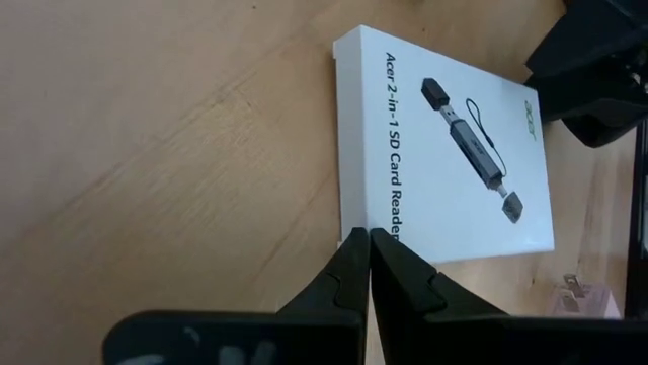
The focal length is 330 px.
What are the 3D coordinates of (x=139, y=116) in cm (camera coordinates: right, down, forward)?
(-4.3, -1.6, 7.4)

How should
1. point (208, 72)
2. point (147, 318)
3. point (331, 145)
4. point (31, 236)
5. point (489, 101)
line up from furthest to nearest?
point (489, 101) > point (331, 145) > point (208, 72) > point (31, 236) > point (147, 318)

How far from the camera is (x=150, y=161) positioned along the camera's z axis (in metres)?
0.075

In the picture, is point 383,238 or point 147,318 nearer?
point 147,318

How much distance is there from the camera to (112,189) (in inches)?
2.76

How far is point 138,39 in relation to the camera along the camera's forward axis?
0.248ft

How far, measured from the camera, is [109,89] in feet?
0.235

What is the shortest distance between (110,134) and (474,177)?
12.6 cm

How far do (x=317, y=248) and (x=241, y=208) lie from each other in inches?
1.01

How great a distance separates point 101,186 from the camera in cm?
6.9

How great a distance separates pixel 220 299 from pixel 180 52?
0.203 ft

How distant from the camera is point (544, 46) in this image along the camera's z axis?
0.520 ft

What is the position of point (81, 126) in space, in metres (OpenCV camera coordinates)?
(-0.051, -0.013, 0.068)

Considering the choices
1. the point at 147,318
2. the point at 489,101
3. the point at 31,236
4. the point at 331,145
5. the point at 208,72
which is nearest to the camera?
the point at 147,318

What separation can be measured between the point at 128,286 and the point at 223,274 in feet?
0.068

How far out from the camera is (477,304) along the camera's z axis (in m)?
0.058

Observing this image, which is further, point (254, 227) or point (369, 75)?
point (369, 75)

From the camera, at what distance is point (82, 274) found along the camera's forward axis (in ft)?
0.215

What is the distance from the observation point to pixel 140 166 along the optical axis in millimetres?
73

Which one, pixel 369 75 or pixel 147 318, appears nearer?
pixel 147 318

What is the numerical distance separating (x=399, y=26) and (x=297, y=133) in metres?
0.081

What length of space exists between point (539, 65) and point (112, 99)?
0.599 ft

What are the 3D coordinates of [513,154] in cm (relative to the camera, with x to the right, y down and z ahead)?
(8.9, -1.5, 15.5)
